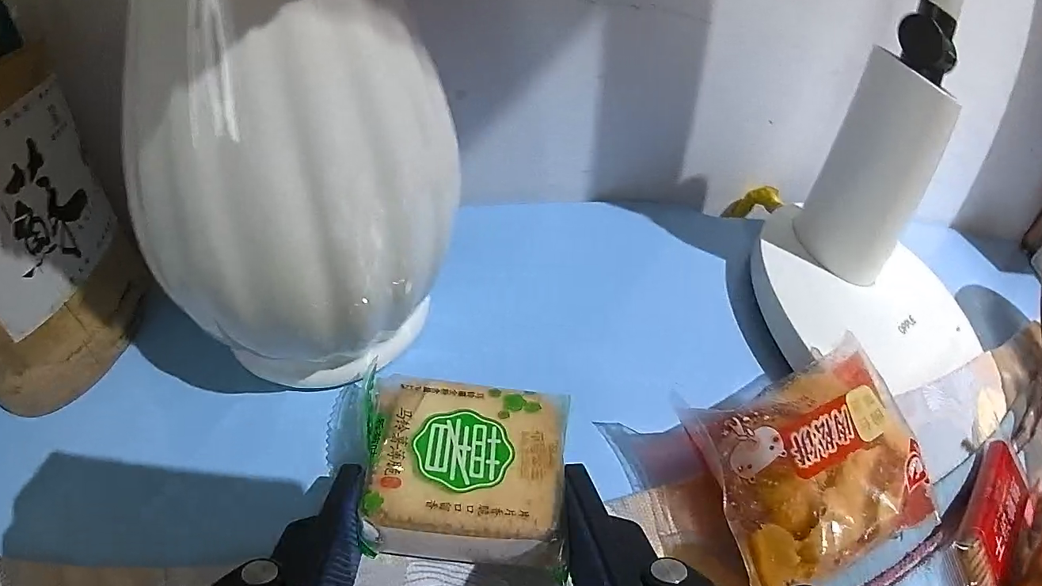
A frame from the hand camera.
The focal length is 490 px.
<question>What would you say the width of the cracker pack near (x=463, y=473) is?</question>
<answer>The cracker pack near (x=463, y=473): about 47 mm.</answer>
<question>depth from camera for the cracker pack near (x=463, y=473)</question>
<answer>Its depth is about 113 mm.</answer>
